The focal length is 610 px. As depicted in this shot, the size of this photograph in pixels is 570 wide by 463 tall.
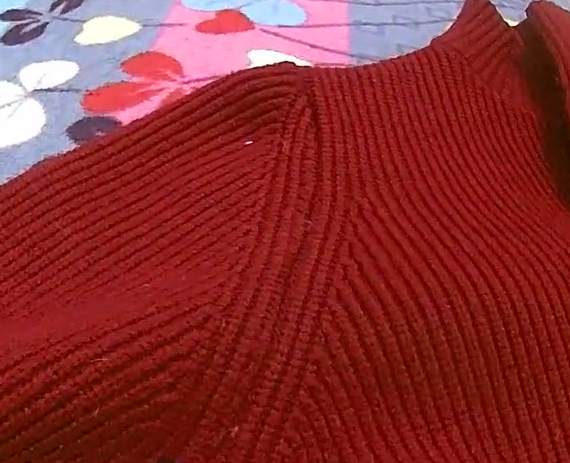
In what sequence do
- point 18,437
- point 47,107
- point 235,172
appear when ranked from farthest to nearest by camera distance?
point 47,107
point 235,172
point 18,437

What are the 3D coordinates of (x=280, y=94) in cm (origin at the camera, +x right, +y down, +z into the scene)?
(-0.1, -5.8, 25.1)

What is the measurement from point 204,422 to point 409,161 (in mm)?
133

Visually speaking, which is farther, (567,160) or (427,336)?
(567,160)

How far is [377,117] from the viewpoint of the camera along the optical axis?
250 millimetres

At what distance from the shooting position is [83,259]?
188 millimetres

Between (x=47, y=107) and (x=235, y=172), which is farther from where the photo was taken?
(x=47, y=107)

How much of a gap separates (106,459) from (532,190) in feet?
0.635

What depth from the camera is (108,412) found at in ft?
0.478

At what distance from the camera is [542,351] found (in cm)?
17.5

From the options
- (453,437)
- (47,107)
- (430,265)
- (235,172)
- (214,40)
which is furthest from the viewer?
(214,40)

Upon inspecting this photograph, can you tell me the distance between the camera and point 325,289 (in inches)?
7.26

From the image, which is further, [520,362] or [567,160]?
[567,160]

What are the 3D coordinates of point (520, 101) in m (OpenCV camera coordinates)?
(0.116, -0.067, 0.280)

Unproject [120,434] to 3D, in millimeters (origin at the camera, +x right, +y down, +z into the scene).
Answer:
(-43, 52, 146)

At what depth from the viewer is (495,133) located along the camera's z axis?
0.851 feet

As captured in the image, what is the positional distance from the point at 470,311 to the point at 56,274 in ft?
0.427

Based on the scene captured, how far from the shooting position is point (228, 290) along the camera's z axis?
18.0 centimetres

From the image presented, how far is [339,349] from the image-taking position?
0.561ft

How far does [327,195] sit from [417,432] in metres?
0.092

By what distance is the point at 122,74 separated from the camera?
0.300 meters

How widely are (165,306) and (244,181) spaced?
0.069 metres

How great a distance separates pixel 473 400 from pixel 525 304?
39 mm
